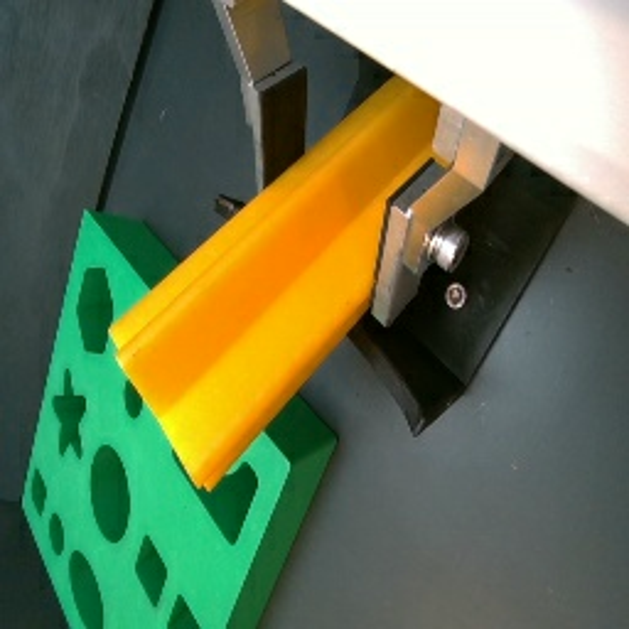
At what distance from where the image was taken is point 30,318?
0.39 metres

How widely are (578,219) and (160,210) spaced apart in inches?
11.43

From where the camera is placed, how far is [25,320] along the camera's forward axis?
39.1 centimetres

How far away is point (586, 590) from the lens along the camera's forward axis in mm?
165

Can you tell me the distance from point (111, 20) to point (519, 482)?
0.38m

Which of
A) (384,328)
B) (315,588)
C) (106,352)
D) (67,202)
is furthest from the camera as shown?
(67,202)

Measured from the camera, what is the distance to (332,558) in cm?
23.4

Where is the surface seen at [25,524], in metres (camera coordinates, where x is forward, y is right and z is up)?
(0.453, -0.334, -0.185)

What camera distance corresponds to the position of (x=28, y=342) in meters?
0.40

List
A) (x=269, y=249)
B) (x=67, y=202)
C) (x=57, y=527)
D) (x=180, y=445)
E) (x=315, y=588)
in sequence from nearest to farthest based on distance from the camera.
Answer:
(x=180, y=445), (x=269, y=249), (x=315, y=588), (x=57, y=527), (x=67, y=202)

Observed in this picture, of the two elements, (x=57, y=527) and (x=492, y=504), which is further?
(x=57, y=527)

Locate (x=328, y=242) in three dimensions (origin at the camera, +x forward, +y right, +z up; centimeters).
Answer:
(14.9, 0.8, 2.2)

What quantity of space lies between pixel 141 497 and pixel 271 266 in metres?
0.18

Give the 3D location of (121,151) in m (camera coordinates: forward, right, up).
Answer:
(0.355, -0.172, 0.116)

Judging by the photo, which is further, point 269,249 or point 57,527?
point 57,527

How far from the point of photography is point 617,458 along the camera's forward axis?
0.16 m

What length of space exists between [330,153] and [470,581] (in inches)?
6.65

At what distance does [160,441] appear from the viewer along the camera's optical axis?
0.24 metres

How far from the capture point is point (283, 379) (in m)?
0.13

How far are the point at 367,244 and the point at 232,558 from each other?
0.15 meters

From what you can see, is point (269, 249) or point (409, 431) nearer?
point (269, 249)

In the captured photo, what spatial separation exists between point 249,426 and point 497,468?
12.8cm

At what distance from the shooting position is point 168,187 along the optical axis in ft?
1.04
